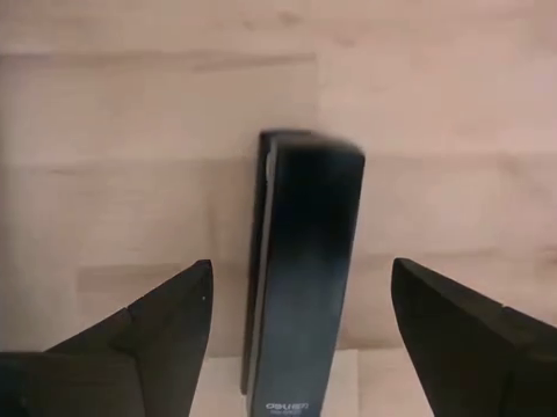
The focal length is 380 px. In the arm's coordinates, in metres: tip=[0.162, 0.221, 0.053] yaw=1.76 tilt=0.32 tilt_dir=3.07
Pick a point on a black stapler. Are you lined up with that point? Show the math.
Black stapler: at (302, 278)
Spot straight below the gripper: (300, 266)
Offset right in the image ≈ 0.000 m
Offset up in the image ≈ -0.004 m
Image right, in the arm's axes = (cos(yaw), sin(yaw)) = (cos(1.76), sin(1.76)) = (-0.188, 0.982)
Image up, in the arm's axes = (-sin(yaw), cos(yaw)) = (-0.982, -0.188)
Move = offset right × image right + offset up × image up = 0.000 × (-0.188, 0.982) + (-0.004) × (-0.982, -0.188) = (0.004, 0.001) m
Target = tip + move = (0.162, 0.221) + (0.004, 0.001) = (0.166, 0.222) m
Length of the move = √(0.004² + 0.001²) = 0.004 m
Lined up (within 0.02 m)? 0.004 < 0.02, so yes
